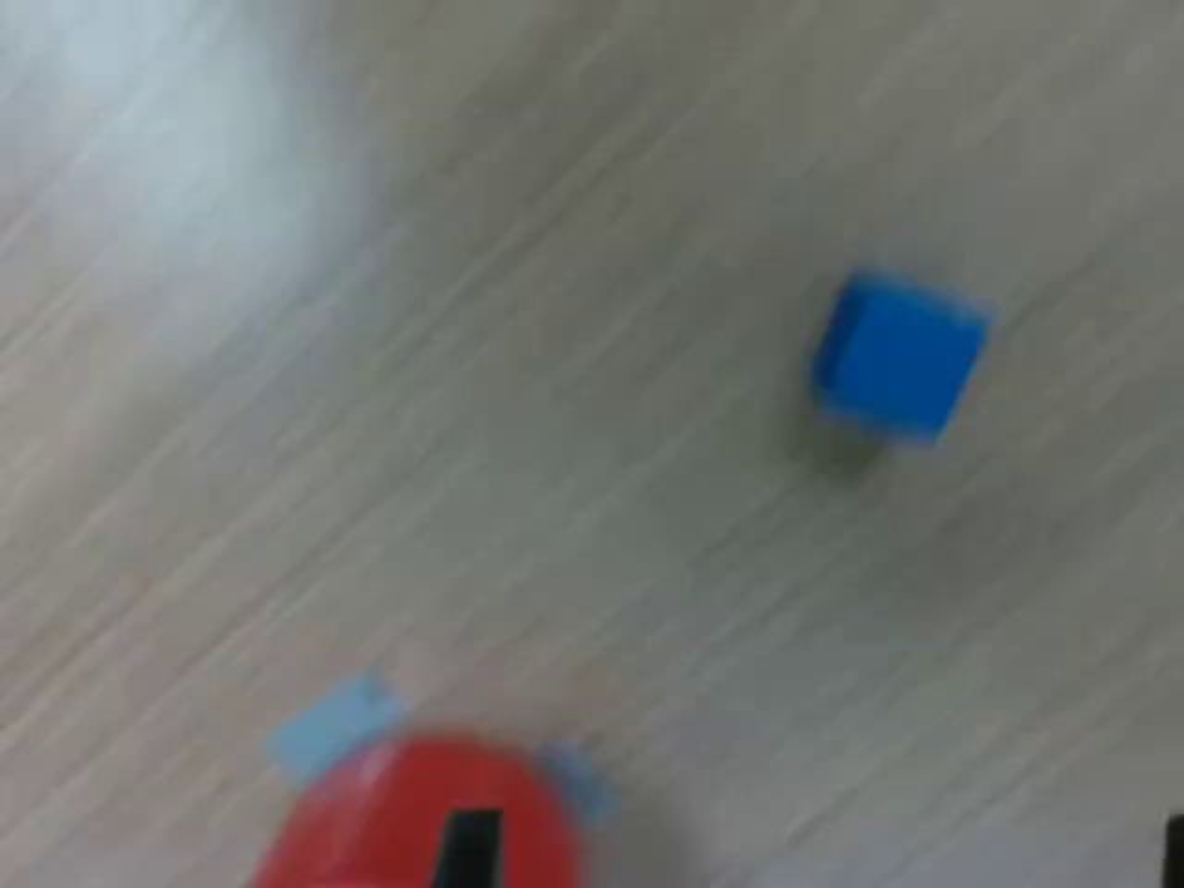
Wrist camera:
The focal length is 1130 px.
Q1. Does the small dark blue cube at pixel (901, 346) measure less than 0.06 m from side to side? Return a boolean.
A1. true

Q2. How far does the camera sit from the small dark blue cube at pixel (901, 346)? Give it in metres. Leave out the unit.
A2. 0.233

